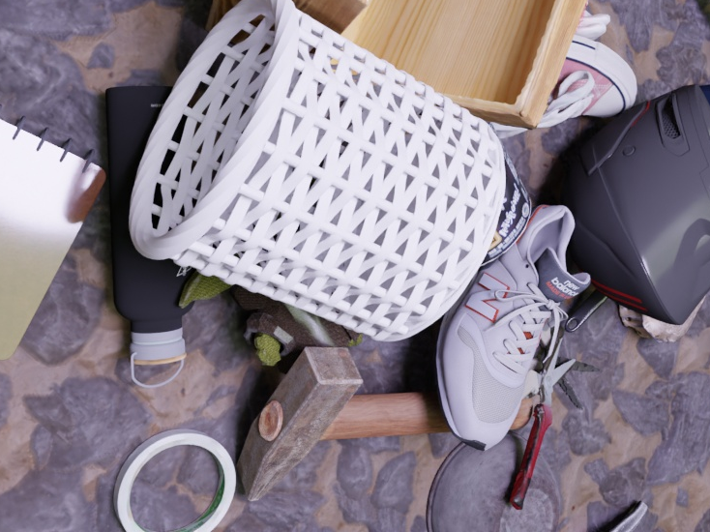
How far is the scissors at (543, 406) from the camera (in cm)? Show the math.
Opposite edges: (563, 327), (511, 506)
Actual size across the line of sight ≈ 18.0 cm
Size in pixels = √((563 - 511)² + (506 - 327)²) = 186 px
Focal length ≈ 890 px
Depth = focal length · actual size / size in pixels = 890 · 18.0 / 186 = 86.1 cm
